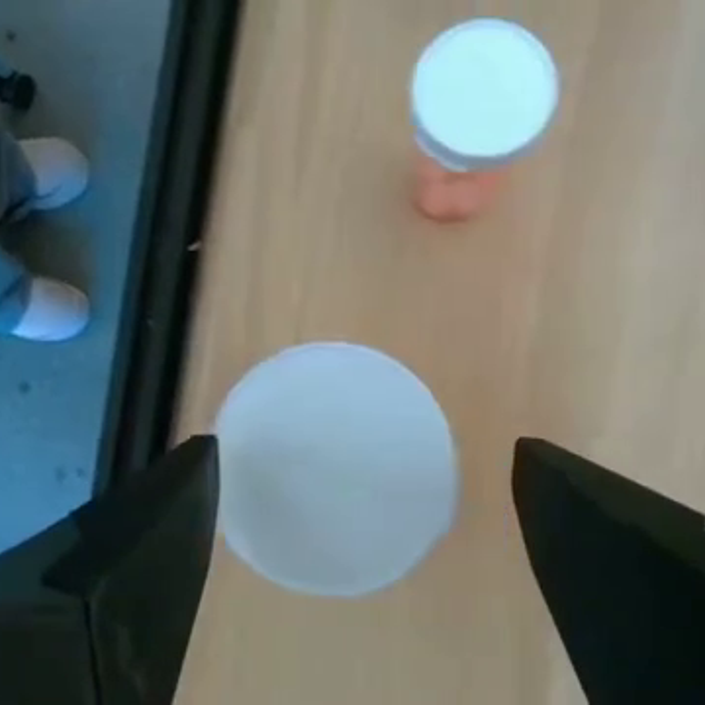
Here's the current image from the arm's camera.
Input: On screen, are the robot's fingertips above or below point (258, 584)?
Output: Above
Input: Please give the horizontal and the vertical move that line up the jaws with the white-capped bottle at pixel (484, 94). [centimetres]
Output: Right by 2.0 cm, up by 5.9 cm
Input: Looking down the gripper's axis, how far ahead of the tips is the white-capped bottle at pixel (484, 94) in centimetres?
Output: About 2.7 cm
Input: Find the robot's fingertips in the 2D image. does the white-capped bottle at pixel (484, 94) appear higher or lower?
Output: Higher
